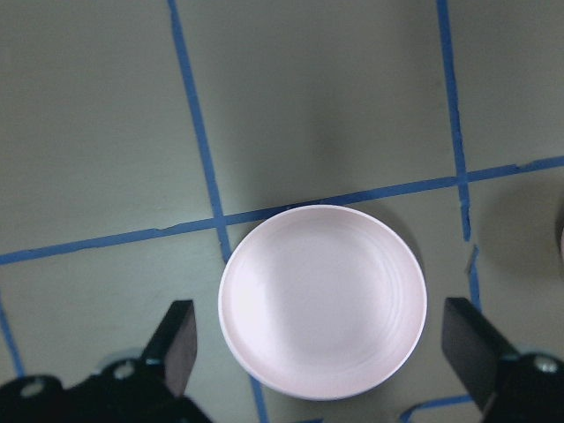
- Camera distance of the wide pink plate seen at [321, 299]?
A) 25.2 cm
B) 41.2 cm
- B
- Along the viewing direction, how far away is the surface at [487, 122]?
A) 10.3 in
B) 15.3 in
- B
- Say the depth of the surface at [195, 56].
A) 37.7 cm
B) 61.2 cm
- A
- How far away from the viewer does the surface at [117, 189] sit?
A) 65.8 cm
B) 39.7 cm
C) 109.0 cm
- B
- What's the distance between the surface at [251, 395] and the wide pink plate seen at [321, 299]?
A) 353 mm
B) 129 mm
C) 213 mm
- B
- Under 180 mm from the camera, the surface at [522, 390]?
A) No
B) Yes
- B
